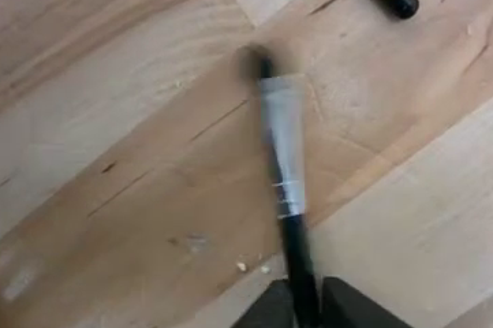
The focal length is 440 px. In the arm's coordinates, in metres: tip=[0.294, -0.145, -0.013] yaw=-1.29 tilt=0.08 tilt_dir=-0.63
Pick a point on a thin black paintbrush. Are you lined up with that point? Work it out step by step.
Thin black paintbrush: pixel (280, 103)
Spot straight below the gripper: (305, 294)
Offset right in the image ~ -0.007 m
Offset up in the image ~ 0.046 m
Image right, in the arm's axes = (cos(yaw), sin(yaw)) = (cos(-1.29), sin(-1.29)) = (0.277, -0.961)
Image up, in the arm's axes = (-sin(yaw), cos(yaw)) = (0.961, 0.277)
Move = offset right * image right + offset up * image up = -0.007 * (0.277, -0.961) + 0.046 * (0.961, 0.277) = (0.042, 0.019) m
Target = tip + move = (0.294, -0.145) + (0.042, 0.019) = (0.336, -0.126) m
Length of the move = sqrt(0.042**2 + 0.019**2) = 0.046 m
Lined up (within 0.02 m)? 0.046 >= 0.02, so no
